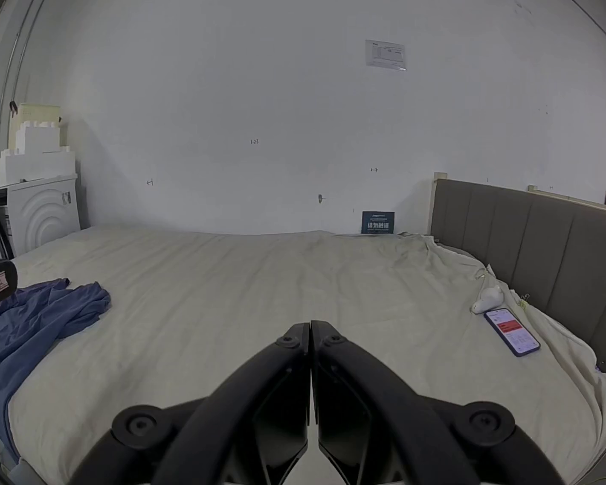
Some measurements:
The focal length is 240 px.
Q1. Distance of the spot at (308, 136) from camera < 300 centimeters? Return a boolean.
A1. True

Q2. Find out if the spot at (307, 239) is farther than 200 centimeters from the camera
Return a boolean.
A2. False

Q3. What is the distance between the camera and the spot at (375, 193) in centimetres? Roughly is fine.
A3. 118 centimeters.

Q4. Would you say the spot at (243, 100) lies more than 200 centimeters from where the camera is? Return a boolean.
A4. False

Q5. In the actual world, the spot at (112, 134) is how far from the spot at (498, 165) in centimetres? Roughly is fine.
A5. 240 centimeters.

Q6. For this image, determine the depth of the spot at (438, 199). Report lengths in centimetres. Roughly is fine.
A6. 103 centimeters.

